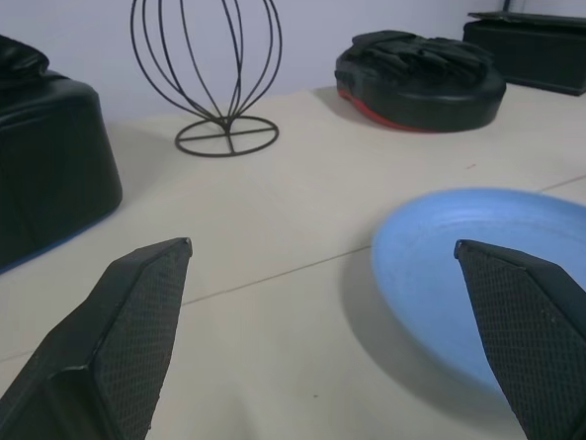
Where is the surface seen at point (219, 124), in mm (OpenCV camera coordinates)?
(-90, -119, 484)

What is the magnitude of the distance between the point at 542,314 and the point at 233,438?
0.151m

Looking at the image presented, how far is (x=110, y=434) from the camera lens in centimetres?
6.0

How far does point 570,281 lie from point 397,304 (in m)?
0.146

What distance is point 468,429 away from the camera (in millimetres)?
171

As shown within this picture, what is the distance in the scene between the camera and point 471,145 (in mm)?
441

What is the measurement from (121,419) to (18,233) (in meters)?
0.274

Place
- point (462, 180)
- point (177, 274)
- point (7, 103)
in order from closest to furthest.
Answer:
point (177, 274)
point (7, 103)
point (462, 180)

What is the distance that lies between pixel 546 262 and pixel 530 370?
22mm

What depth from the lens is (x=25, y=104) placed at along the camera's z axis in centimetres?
25.8

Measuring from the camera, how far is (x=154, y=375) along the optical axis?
7.5cm

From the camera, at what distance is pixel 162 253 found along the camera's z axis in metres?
0.085

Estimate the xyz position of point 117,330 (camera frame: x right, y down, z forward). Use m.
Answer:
(-0.028, 0.018, 0.062)

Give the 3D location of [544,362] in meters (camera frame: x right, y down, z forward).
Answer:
(0.044, 0.025, 0.067)

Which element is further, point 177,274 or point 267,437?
point 267,437

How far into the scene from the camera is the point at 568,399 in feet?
0.202

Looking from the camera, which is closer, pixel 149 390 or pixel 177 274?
pixel 149 390

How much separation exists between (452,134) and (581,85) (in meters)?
0.256

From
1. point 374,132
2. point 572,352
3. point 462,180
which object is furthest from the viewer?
point 374,132

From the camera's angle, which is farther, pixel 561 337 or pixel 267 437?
pixel 267 437

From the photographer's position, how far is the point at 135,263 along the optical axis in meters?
0.076

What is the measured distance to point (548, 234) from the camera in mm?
278

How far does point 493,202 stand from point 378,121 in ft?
0.760
